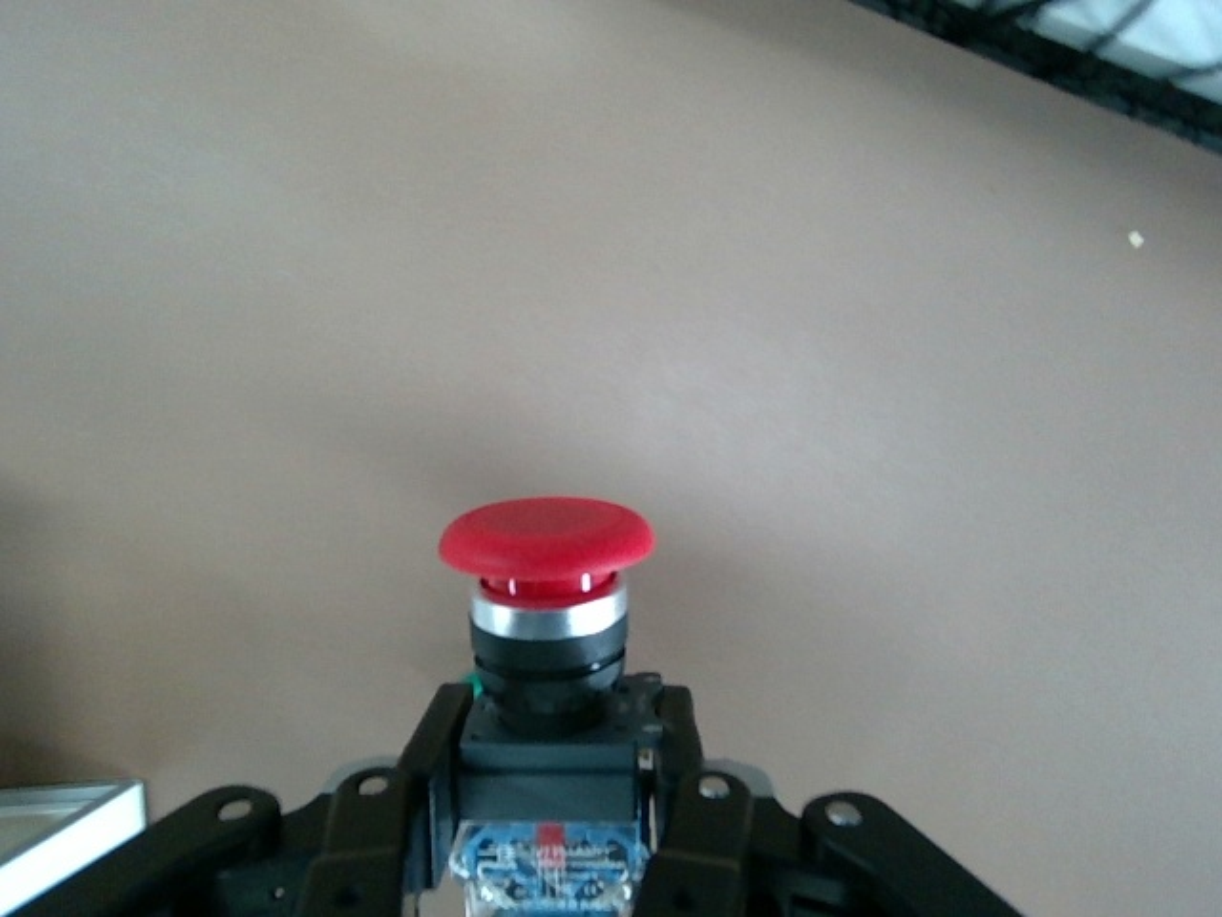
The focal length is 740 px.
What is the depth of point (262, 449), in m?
0.451
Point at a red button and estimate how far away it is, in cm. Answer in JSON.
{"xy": [547, 539], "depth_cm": 13.3}
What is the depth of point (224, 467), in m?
0.453
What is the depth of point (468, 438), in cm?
43.8
